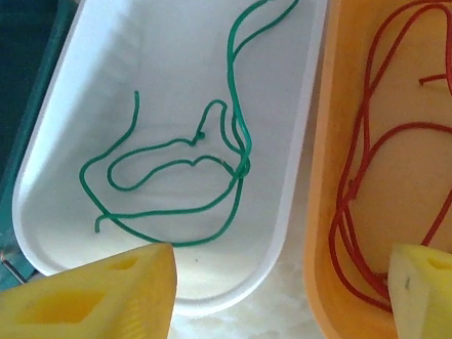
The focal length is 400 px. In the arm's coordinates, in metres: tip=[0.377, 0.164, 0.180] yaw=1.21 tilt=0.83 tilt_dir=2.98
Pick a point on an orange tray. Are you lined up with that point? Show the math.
Orange tray: at (321, 201)
Where the gripper would land if lowered straight down: (334, 261)
Gap right in the picture ≈ -0.002 m
Gap up in the picture ≈ 0.028 m
Picture right, in the arm's axes = (cos(yaw), sin(yaw)) = (cos(1.21), sin(1.21)) = (0.353, 0.936)
Picture up, in the arm's axes = (-sin(yaw), cos(yaw)) = (-0.936, 0.353)
Move = gap right · picture right + gap up · picture up = -0.002 · (0.353, 0.936) + 0.028 · (-0.936, 0.353) = (-0.027, 0.008) m
Target = tip + move = (0.377, 0.164) + (-0.027, 0.008) = (0.350, 0.172) m
Distance to move = √((-0.027)² + 0.008²) = 0.028 m
Lined up (within 0.02 m)? 0.028 ≥ 0.02, so no
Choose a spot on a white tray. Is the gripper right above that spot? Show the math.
White tray: at (55, 150)
Where the gripper would land if lowered straight down: (334, 261)
Gap right in the picture ≈ -0.168 m
Gap up in the picture ≈ 0.066 m
Picture right, in the arm's axes = (cos(yaw), sin(yaw)) = (cos(1.21), sin(1.21)) = (0.353, 0.936)
Picture up, in the arm's axes = (-sin(yaw), cos(yaw)) = (-0.936, 0.353)
Move = gap right · picture right + gap up · picture up = -0.168 · (0.353, 0.936) + 0.066 · (-0.936, 0.353) = (-0.121, -0.134) m
Target = tip + move = (0.377, 0.164) + (-0.121, -0.134) = (0.256, 0.030) m
Distance to move = √((-0.121)² + (-0.134)²) = 0.181 m
Lined up (within 0.02 m)? 0.181 ≥ 0.02, so no
